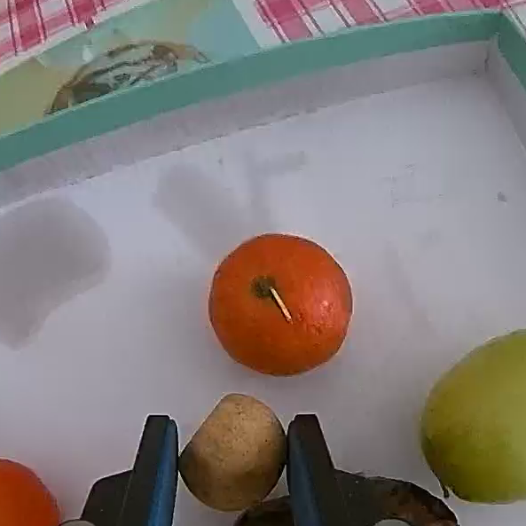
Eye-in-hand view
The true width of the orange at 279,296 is 1.4 inches.
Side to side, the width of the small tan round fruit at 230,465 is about 0.9 inches.
